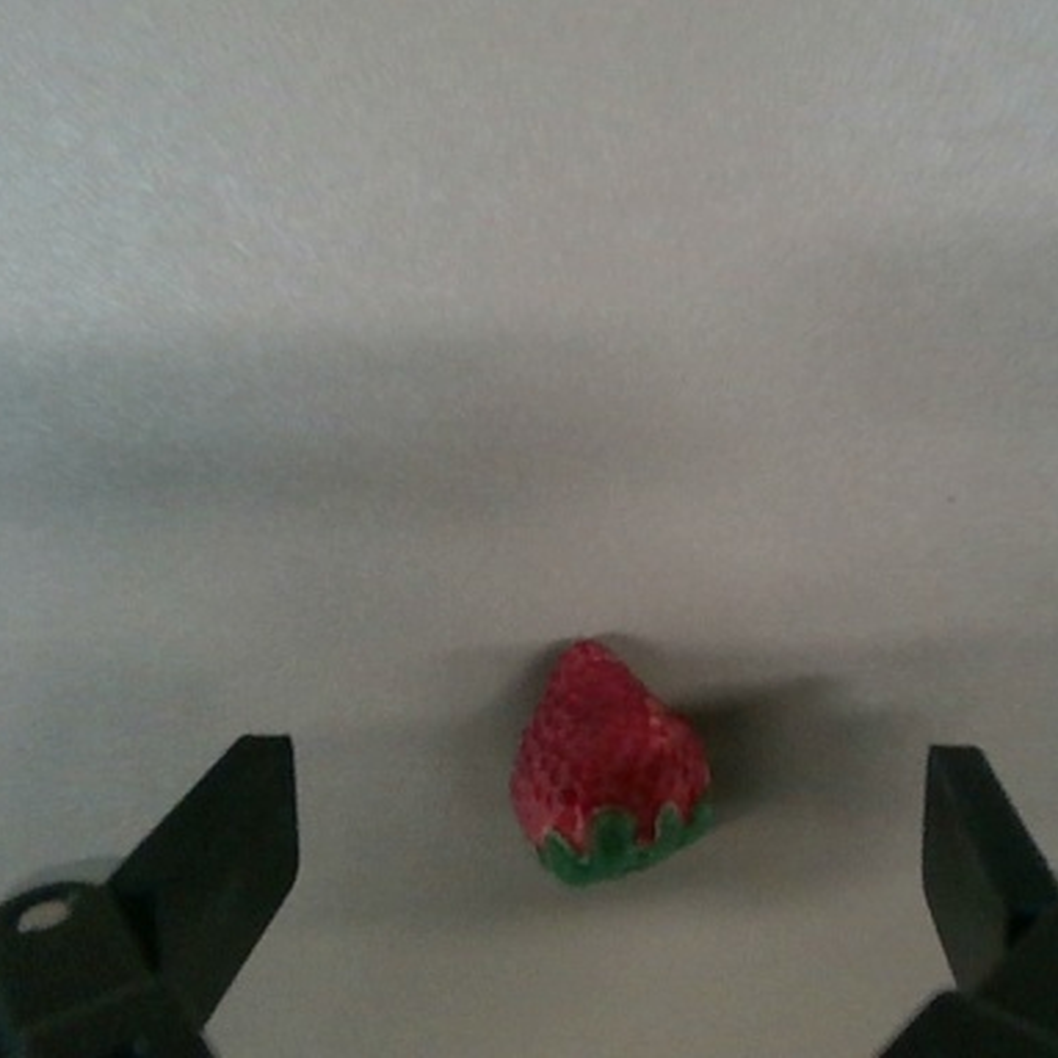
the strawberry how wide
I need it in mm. 31
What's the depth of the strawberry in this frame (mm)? 159
